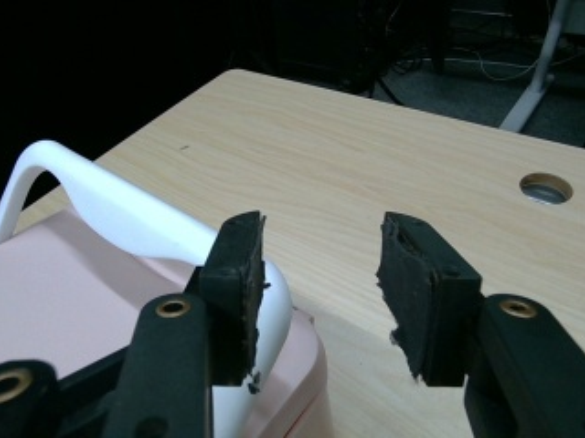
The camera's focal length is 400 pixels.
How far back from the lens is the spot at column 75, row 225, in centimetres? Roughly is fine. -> roughly 29 centimetres
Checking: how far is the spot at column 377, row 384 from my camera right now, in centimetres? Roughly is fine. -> roughly 31 centimetres
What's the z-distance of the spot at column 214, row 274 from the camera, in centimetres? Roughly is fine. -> roughly 7 centimetres
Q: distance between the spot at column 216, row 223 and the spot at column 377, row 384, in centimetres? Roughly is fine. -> roughly 25 centimetres
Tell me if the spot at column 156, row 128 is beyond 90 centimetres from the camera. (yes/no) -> no
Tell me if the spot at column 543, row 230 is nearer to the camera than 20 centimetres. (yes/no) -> no
